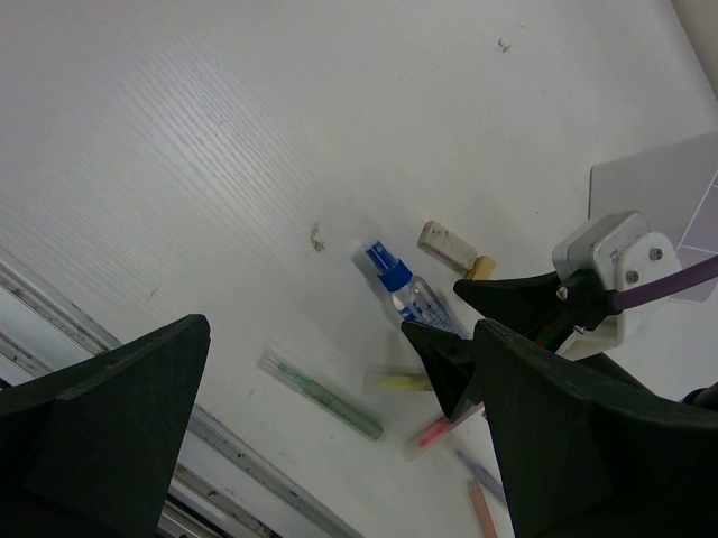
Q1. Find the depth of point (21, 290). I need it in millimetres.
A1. approximately 248 millimetres

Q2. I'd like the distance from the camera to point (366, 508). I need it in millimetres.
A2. approximately 341 millimetres

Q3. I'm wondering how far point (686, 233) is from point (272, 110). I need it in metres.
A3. approximately 0.380 metres

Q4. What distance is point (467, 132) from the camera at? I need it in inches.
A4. approximately 15.4 inches

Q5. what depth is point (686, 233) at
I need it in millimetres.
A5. approximately 396 millimetres

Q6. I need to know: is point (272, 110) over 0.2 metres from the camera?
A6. yes

